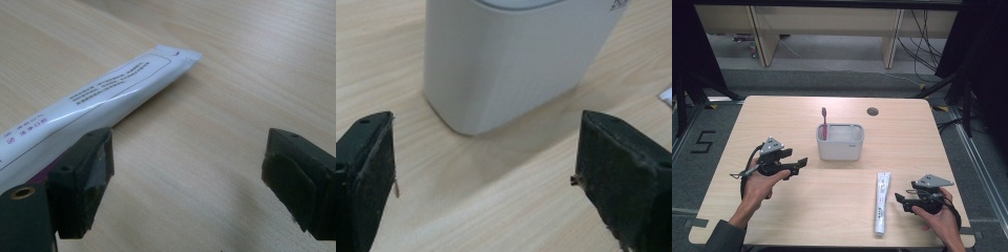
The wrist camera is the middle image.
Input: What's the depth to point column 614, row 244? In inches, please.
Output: Roughly 8.6 in from the viewpoint.
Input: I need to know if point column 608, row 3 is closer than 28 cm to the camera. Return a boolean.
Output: true
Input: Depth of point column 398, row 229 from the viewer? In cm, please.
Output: 18.4 cm, roughly.
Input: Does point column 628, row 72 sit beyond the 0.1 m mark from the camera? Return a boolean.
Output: true
